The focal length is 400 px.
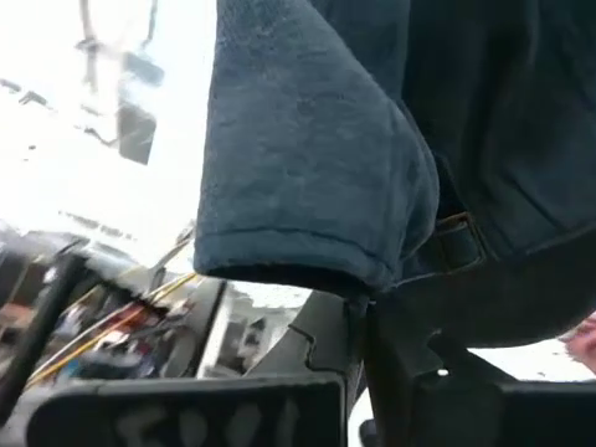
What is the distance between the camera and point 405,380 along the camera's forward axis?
6.3 cm

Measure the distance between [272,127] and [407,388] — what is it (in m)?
0.059

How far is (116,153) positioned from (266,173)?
2.944 m

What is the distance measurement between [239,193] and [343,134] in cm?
2.7

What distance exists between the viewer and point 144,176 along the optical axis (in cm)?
282.5

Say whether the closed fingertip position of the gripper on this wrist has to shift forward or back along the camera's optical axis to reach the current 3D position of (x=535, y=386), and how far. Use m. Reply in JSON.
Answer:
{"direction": "back", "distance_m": 0.074}

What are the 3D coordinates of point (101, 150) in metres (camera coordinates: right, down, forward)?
(-1.301, -0.482, 2.733)

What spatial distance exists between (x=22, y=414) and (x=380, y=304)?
109.6cm

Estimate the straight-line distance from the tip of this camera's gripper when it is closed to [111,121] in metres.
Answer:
2.790

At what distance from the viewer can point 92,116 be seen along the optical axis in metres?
2.549

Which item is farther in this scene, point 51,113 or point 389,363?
point 51,113

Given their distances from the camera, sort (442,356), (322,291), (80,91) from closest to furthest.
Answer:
(442,356)
(322,291)
(80,91)

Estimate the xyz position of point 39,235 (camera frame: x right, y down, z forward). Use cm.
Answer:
(-202.8, 9.3, 324.7)

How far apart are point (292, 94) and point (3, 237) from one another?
155.36 inches

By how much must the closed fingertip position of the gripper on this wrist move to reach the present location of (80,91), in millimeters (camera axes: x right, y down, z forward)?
(-1290, -795, 2310)

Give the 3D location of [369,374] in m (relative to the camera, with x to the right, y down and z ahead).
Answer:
(0.015, 0.032, 0.085)

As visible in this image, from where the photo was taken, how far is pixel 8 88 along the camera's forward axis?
247.7cm

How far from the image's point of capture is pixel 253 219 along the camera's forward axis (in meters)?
0.083

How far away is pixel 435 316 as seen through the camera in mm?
192

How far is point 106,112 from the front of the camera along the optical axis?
2.509 metres

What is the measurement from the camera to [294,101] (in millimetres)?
91

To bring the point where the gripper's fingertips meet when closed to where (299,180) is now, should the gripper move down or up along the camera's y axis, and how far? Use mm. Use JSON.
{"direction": "up", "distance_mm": 29}

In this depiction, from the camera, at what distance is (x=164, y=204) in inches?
115.30

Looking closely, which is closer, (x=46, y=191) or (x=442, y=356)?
(x=442, y=356)

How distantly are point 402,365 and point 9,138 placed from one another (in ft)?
11.087

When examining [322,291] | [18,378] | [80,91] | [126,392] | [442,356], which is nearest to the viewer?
[126,392]

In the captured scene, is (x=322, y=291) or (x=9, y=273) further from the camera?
(x=9, y=273)
